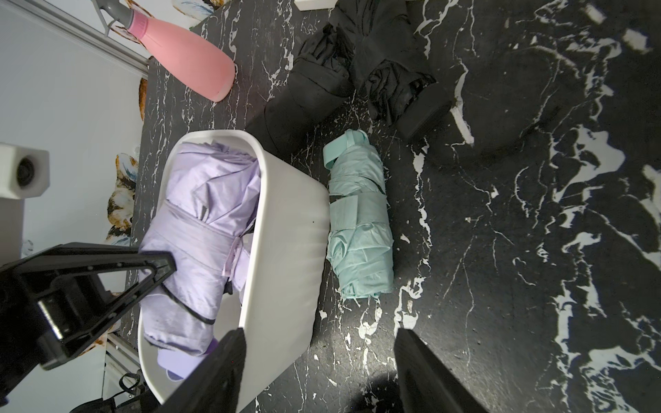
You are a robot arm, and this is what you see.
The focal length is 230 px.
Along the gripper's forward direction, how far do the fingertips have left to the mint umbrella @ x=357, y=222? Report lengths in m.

0.13 m in the pointing direction.

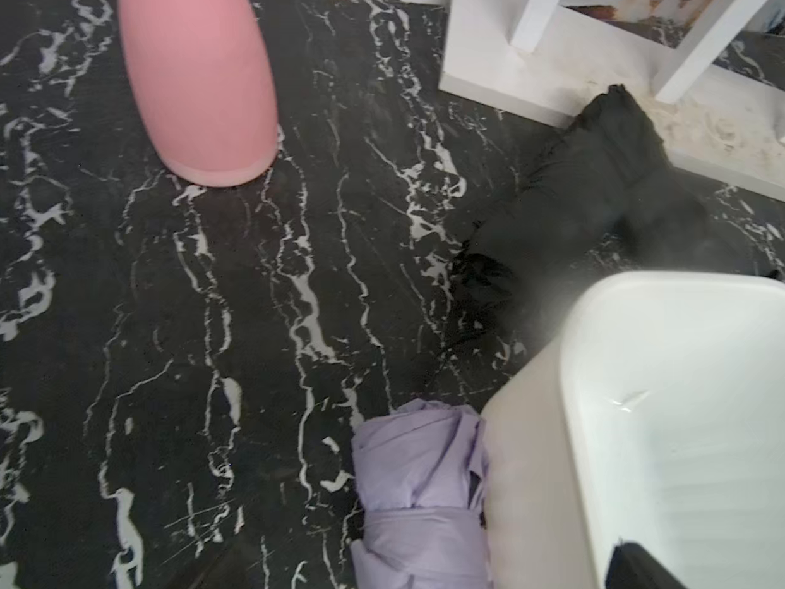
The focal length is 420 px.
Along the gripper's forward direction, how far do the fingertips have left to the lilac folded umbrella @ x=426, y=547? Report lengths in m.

0.07 m in the pointing direction.

